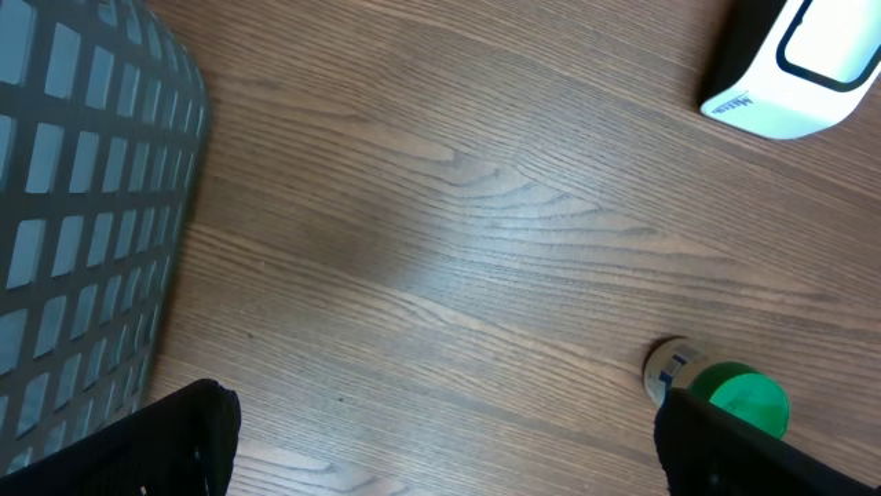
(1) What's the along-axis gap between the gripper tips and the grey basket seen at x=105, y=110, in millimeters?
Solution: 126
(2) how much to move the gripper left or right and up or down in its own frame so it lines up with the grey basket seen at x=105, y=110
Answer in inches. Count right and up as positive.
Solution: -5.7, 1.6
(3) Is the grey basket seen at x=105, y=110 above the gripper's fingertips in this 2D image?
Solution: yes
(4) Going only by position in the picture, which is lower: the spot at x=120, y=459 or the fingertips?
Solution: the spot at x=120, y=459
